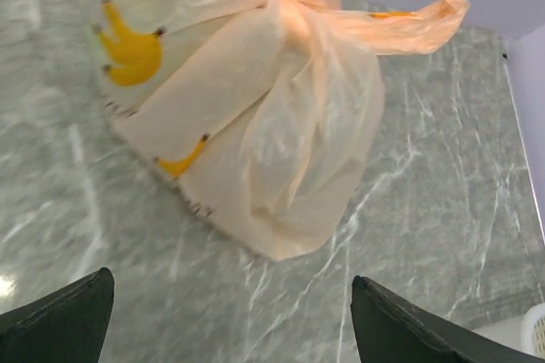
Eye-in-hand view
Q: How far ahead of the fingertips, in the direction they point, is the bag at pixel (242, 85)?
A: Approximately 170 mm.
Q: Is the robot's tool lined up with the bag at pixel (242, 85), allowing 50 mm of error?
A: yes
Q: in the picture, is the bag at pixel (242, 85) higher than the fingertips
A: Yes.
